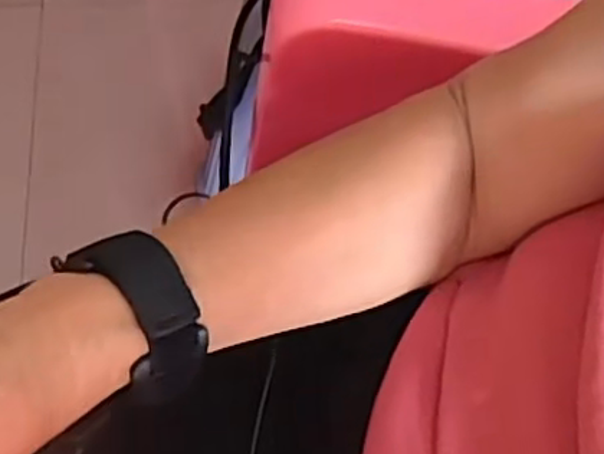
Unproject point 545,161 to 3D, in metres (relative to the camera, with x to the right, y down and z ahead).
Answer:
(0.088, -0.024, 0.349)

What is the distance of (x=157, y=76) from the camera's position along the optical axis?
3.505 feet

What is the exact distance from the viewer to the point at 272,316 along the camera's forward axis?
342 mm

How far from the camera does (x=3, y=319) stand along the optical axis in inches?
10.58

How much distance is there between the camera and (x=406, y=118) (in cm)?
36.9

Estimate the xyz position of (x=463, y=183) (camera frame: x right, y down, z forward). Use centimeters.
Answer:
(6.1, -1.7, 36.5)

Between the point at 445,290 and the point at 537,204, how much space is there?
5.3 centimetres

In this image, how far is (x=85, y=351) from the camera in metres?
0.272

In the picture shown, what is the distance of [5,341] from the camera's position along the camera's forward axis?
26.2 centimetres

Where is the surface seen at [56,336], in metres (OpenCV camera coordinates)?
(-0.077, 0.035, 0.269)

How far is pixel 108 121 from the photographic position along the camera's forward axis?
1.039m

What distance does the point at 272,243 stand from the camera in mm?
323

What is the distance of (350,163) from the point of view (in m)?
0.346
